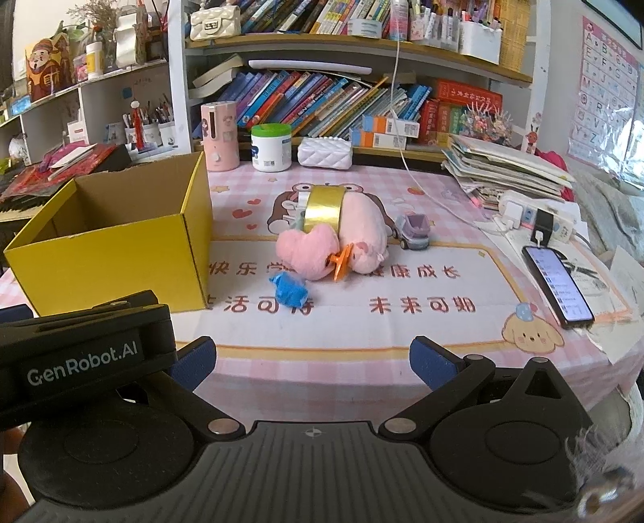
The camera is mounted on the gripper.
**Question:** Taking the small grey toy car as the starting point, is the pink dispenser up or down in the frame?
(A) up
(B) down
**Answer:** A

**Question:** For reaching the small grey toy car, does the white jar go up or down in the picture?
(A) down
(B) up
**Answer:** A

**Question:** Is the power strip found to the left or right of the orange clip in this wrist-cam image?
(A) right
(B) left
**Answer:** A

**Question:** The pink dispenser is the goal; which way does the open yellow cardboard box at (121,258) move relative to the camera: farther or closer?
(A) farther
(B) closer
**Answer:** A

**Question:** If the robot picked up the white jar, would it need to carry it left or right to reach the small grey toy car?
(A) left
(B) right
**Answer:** B

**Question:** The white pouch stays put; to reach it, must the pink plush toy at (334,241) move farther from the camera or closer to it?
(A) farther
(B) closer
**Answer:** A

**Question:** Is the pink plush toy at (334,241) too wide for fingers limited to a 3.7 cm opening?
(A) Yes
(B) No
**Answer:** A

